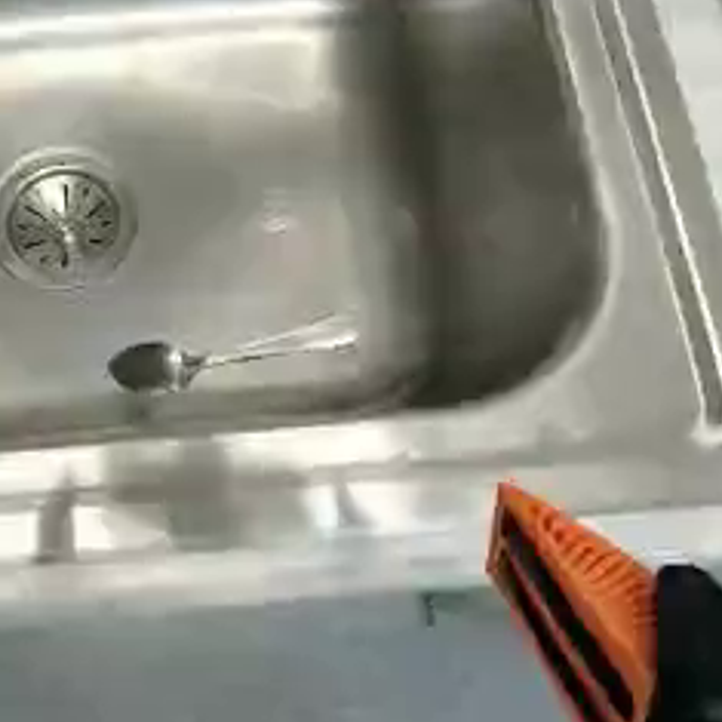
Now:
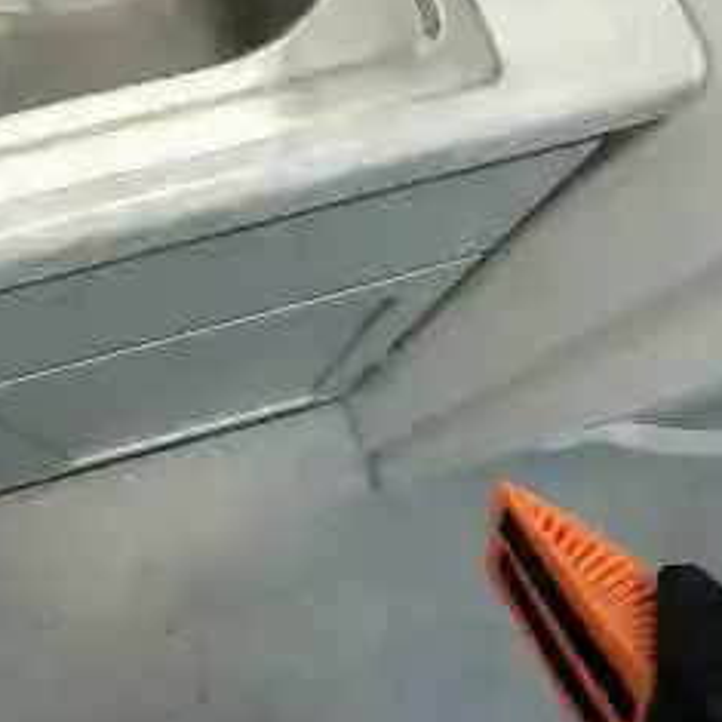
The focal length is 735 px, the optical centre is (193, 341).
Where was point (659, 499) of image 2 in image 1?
out of view
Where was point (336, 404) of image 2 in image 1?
hidden
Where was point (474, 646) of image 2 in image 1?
out of view
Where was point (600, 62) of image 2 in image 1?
out of view
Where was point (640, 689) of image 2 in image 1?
on the gripper
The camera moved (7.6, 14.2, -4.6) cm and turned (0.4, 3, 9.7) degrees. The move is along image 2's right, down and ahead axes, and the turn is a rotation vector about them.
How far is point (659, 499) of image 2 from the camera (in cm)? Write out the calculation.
Same point in image 1: out of view, so can't triangulate
Estimated depth ≈ 113.7 cm
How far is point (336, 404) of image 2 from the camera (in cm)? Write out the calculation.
Same point in image 1: hidden, so can't triangulate
Estimated depth ≈ 116.7 cm
